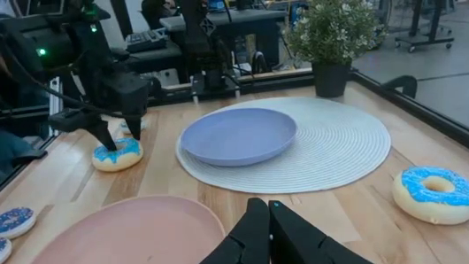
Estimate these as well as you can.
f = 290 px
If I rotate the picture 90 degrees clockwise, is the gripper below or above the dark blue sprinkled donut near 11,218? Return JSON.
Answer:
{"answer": "below"}
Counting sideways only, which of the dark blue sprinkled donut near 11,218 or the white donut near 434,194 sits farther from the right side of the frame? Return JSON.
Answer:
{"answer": "the dark blue sprinkled donut"}
